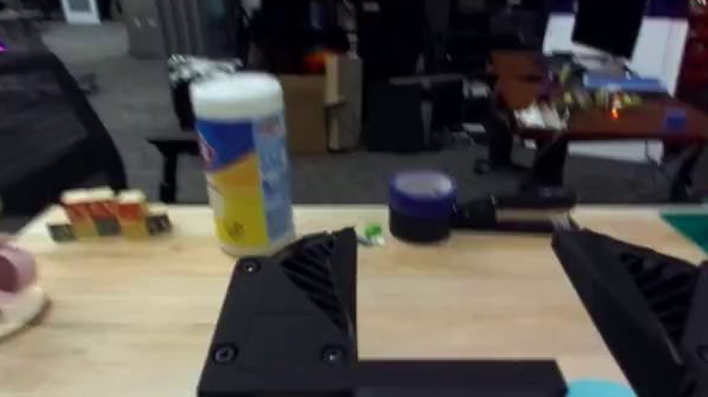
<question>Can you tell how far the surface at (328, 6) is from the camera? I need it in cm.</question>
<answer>About 367.2 cm.</answer>
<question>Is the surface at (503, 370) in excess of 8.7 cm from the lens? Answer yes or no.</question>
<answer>Yes.</answer>
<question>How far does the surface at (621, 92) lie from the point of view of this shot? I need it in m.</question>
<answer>That's 1.642 m.</answer>
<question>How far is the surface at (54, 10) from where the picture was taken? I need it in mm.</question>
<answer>Its depth is about 5482 mm.</answer>
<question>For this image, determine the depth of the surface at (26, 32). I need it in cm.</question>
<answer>Its depth is about 458.7 cm.</answer>
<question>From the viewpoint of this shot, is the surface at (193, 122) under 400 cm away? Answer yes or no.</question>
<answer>Yes.</answer>
